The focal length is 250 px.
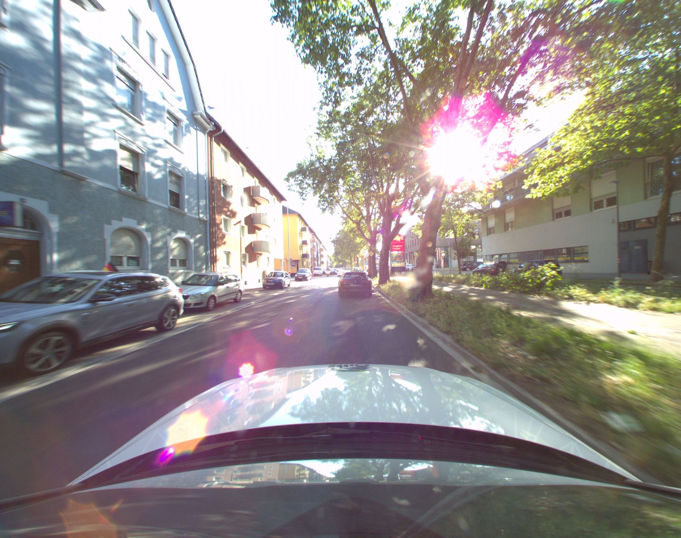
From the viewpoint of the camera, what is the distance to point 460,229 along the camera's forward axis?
31643mm

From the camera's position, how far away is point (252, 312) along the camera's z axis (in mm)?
9623

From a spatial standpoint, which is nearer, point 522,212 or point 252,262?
point 252,262

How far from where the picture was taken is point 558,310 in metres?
6.27

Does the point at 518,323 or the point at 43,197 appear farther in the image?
the point at 43,197

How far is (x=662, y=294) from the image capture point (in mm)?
6334

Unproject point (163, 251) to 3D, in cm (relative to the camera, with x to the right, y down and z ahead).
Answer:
(-944, -83, 1325)

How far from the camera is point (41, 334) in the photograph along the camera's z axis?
13.5ft

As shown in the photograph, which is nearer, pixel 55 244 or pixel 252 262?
pixel 55 244

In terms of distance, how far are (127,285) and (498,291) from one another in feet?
41.3

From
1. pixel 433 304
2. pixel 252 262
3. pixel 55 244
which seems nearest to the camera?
pixel 433 304

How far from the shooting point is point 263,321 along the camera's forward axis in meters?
7.45

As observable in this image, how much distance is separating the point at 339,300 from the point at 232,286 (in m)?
5.13

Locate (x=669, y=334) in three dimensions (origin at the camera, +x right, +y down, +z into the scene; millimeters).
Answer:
(5144, 1049, 4045)

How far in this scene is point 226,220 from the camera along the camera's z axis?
2058 cm

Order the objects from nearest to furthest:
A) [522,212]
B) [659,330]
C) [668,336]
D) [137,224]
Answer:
[668,336]
[659,330]
[137,224]
[522,212]

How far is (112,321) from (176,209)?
36.1ft

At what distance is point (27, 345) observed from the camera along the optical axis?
3.99 meters

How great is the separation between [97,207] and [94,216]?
399 millimetres

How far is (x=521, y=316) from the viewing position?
5575 mm

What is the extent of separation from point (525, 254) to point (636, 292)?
24.5 m

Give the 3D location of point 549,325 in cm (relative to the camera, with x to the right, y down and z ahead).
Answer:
(387, 108, 484)

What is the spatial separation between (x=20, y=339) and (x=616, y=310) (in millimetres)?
11377
